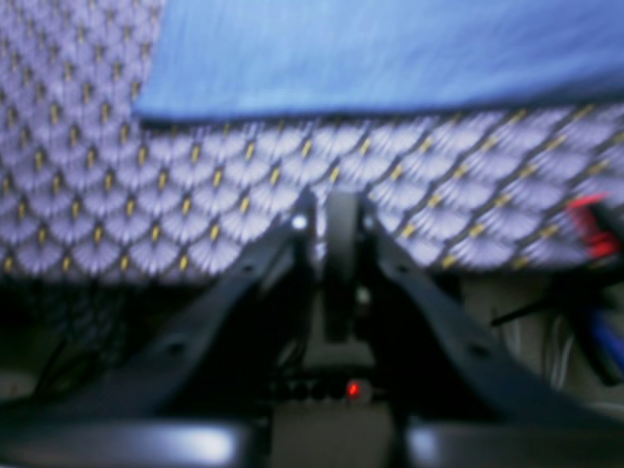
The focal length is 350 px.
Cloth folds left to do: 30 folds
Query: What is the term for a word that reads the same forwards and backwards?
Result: A palindrome
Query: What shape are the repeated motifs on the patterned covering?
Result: Fan or scallop shapes
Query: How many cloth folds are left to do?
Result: 30 folds
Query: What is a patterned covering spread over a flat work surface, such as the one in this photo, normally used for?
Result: Protecting or decorating the surface
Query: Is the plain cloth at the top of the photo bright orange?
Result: No, the plain cloth at the top of the photo is blue.
Query: What's the camera depth reading for the surface at (x=391, y=70)?
Result: 0.245m
